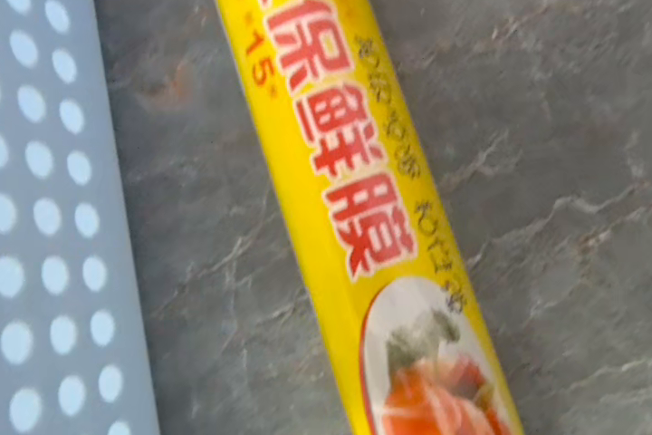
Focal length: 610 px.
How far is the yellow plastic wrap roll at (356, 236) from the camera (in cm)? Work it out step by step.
Real size ≈ 3.7 cm
Edges: (298, 257), (442, 207)
Size in pixels = √((442 - 298)² + (257 - 207)²) = 152 px
Depth = focal length · real size / size in pixels = 610 · 3.7 / 152 = 14.8 cm
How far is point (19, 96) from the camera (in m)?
0.159
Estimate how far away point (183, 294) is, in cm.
19.0
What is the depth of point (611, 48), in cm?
16.8
